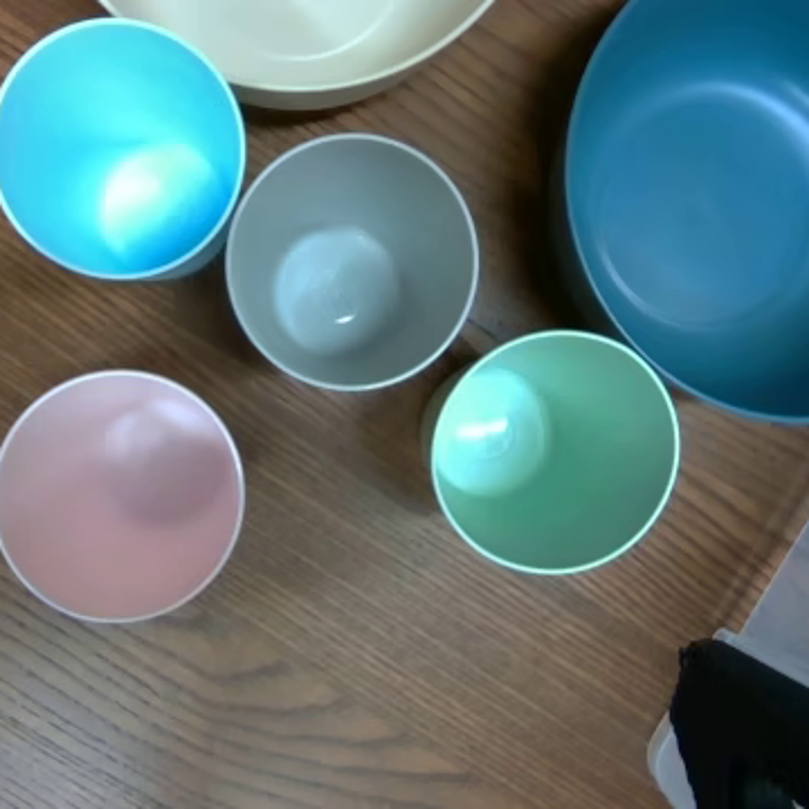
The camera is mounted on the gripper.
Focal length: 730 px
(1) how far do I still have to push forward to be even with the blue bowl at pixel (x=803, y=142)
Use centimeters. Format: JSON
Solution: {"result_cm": 25.4}
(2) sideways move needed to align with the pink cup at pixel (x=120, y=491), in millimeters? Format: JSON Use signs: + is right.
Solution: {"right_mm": -83}
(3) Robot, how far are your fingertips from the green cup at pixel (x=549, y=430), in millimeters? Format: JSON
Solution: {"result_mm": 232}
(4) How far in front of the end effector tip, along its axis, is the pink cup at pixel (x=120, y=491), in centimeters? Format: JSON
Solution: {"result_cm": 17.9}
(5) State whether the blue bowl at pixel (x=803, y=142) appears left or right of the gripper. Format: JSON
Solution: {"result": "right"}
